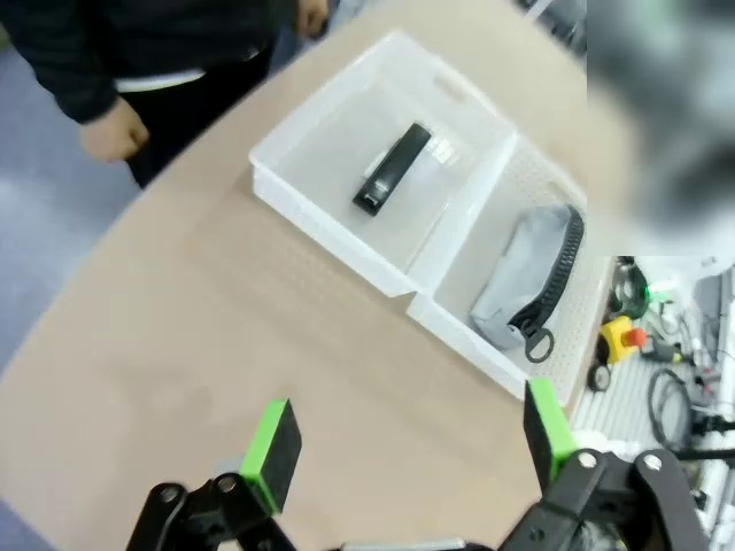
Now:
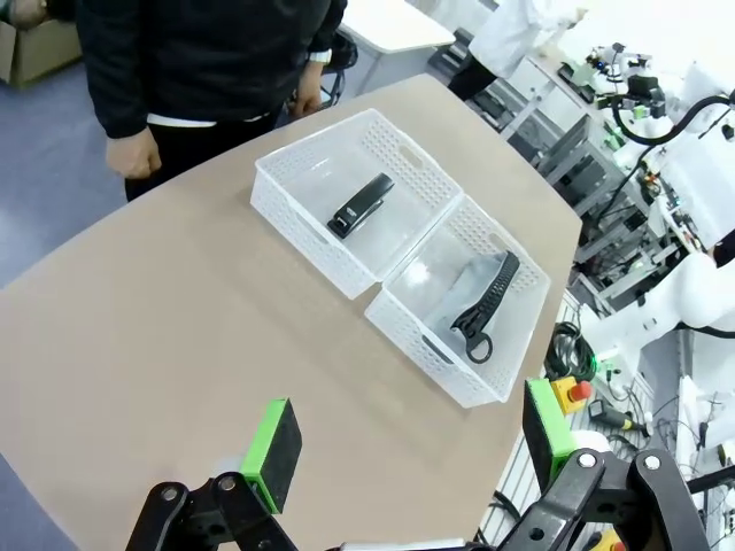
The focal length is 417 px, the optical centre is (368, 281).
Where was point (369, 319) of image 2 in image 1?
[412, 318]
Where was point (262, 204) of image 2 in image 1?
[268, 197]
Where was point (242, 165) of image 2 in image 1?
[242, 136]
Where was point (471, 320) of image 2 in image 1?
[531, 317]
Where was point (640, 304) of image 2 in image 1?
[700, 239]
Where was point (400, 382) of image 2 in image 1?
[450, 385]
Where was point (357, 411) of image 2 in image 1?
[405, 429]
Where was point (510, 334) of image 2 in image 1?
[569, 306]
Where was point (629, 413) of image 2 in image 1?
[679, 345]
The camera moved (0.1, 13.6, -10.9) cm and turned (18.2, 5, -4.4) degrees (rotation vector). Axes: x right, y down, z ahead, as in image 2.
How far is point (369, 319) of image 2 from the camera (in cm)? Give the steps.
Same point in image 1: (412, 318)
Lens distortion: small
With the camera's turn undone = (412, 318) rotated by (-18.2, -5, 4.4) degrees = (369, 462)
Disparity in y = 462 - 319 = 143 px
Pixels from centre = 462 - 281 = 181 px
Depth = (focal length * move down - pixels from centre * move ahead) / disparity = (417 * 13.6 - 181 * (-10.9)) / 143 = (5671.2 - (-1972.9)) / 143 = 7644.1 / 143 = 53.5 cm
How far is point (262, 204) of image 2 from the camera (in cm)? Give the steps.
Same point in image 1: (268, 197)
Lens distortion: small
With the camera's turn undone = (268, 197) rotated by (-18.2, -5, 4.4) degrees = (232, 321)
Disparity in y = 321 - 204 = 117 px
Pixels from centre = 321 - 281 = 40 px
Depth = (focal length * move down - pixels from centre * move ahead) / disparity = (417 * 13.6 - 40 * (-10.9)) / 117 = (5671.2 - (-436)) / 117 = 6107.2 / 117 = 52.2 cm
